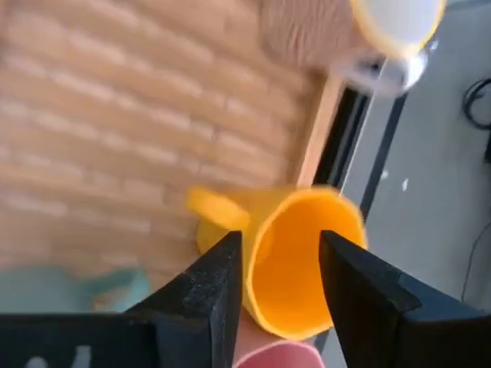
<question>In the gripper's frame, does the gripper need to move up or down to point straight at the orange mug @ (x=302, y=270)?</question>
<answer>down</answer>
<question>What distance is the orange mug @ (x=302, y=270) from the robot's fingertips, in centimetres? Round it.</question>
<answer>14 centimetres</answer>
